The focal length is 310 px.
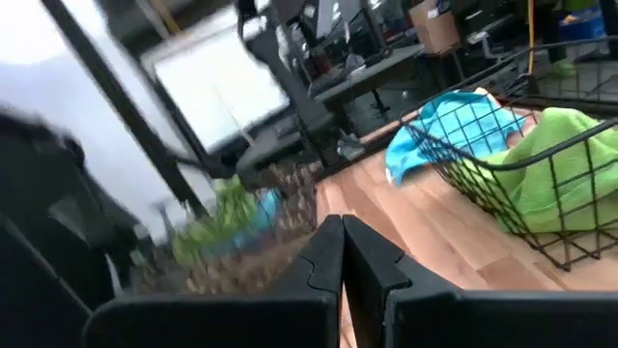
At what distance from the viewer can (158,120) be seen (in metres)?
3.431

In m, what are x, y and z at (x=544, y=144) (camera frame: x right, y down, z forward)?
(0.199, -0.027, 0.270)

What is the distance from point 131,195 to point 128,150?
0.450 meters

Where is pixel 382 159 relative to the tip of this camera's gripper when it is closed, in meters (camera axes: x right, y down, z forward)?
(0.142, -0.052, 0.599)

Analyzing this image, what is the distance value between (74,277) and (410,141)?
257.6cm

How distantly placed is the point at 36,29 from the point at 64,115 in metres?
0.827

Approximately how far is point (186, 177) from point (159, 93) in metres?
2.978

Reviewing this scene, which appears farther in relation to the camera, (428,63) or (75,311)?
(428,63)

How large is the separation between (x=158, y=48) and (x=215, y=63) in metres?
0.812

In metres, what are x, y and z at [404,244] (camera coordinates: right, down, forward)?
(0.116, 0.090, 0.408)

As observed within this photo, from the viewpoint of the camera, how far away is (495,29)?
2281 mm

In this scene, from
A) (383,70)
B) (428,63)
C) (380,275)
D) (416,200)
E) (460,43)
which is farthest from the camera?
(428,63)

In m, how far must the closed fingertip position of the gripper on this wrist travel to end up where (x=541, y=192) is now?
0.241

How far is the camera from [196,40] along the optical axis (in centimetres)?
334.5

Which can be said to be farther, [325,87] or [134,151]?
[134,151]

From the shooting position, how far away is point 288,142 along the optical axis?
3.824 ft

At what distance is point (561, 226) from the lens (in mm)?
253

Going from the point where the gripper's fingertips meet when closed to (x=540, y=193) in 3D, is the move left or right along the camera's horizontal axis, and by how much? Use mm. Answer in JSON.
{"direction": "right", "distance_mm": 183}

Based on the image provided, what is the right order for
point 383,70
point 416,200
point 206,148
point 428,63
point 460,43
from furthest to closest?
point 206,148
point 428,63
point 460,43
point 383,70
point 416,200

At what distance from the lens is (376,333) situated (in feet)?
0.222

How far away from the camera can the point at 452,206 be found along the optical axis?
0.426m

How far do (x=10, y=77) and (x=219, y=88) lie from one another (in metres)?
1.717

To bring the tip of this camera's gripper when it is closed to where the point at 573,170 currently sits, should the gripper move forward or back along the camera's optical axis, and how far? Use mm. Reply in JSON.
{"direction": "forward", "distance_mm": 137}

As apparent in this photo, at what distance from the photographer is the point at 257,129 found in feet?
11.112

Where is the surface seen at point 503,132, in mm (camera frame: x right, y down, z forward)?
(303, -68, 501)

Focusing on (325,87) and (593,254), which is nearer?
(593,254)

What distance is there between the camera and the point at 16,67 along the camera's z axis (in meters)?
2.682
